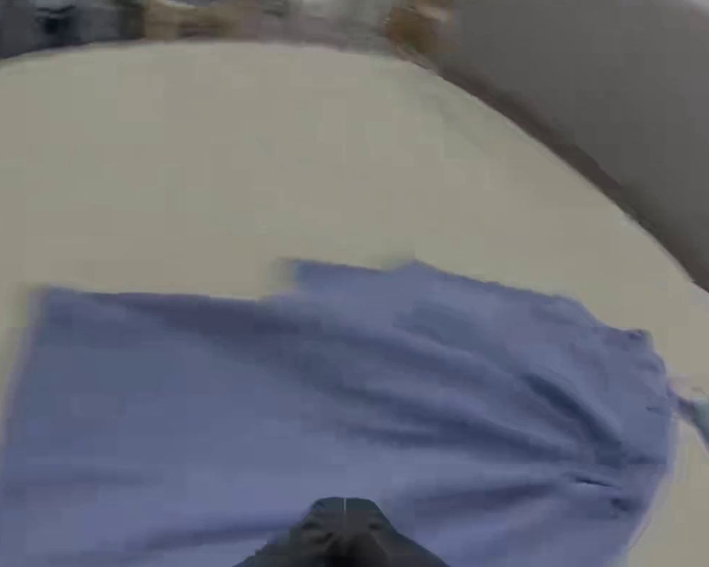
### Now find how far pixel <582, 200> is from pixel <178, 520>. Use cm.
85.5 centimetres.

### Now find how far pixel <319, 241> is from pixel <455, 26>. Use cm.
118.5 centimetres.

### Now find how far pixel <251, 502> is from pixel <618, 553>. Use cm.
28.9 centimetres.

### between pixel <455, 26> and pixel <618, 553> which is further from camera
Pixel <455, 26>.

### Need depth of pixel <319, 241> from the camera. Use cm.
42.4 centimetres.

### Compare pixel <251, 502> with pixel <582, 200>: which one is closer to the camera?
Pixel <251, 502>.

